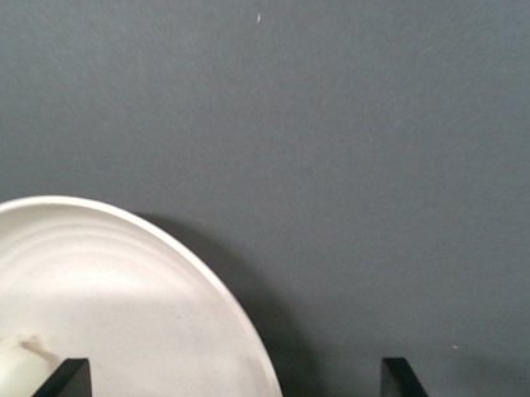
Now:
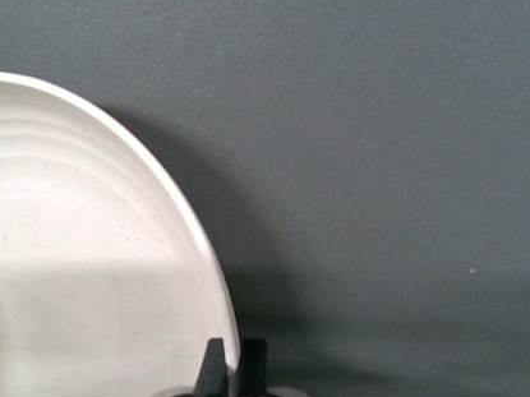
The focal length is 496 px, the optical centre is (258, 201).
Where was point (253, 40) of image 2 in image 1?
[271, 158]
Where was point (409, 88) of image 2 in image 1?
[396, 200]
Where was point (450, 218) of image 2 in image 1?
[431, 303]
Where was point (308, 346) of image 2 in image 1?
out of view
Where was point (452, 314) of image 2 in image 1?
[436, 381]
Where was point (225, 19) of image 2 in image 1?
[249, 142]
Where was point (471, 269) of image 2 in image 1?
[450, 345]
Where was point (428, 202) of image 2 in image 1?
[414, 290]
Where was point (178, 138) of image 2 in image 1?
[211, 234]
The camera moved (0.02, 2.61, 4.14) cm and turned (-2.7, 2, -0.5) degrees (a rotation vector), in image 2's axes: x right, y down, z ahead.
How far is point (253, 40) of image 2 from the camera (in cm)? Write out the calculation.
In image 1: (271, 158)
Lens distortion: small
Without the rotation = (271, 158) rotated by (2.7, -2, 0.5) degrees = (254, 134)
Parallax in y = 134 − 40 = 94 px
Pixels from centre = 134 − 201 = -67 px
Depth = (focal length × move down − pixels from centre × move ahead) / parallax = (496 × 2.61 − (-67) × 4.14) / 94 = (1294.56 − (-277.38)) / 94 = 1571.94 / 94 = 16.7 cm
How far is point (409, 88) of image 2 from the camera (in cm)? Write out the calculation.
In image 1: (396, 200)
Lens distortion: small
Without the rotation = (396, 200) rotated by (2.7, -2, 0.5) degrees = (378, 178)
Parallax in y = 178 − 88 = 90 px
Pixels from centre = 178 − 201 = -23 px
Depth = (focal length × move down − pixels from centre × move ahead) / parallax = (496 × 2.61 − (-23) × 4.14) / 90 = (1294.56 − (-95.22)) / 90 = 1389.78 / 90 = 15.4 cm
